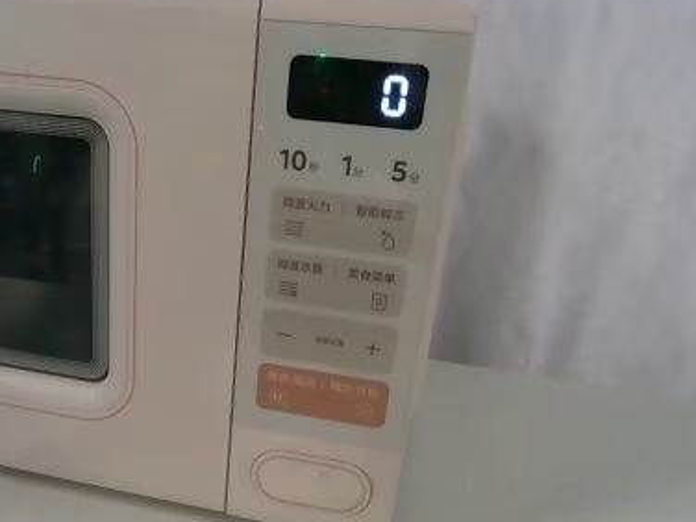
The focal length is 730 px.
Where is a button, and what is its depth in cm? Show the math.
Location: (311, 480)
Opposite edges: (250, 471), (370, 493)
Apparent size = sqrt((370 - 250)^2 + (493 - 471)^2) = 122 px
True size: about 5.8 cm
Distance = focal length * true size / apparent size = 730 * 5.8 / 122 = 34.7 cm
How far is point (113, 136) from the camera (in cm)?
30.9
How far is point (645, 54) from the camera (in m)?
0.569
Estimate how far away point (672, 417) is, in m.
0.532
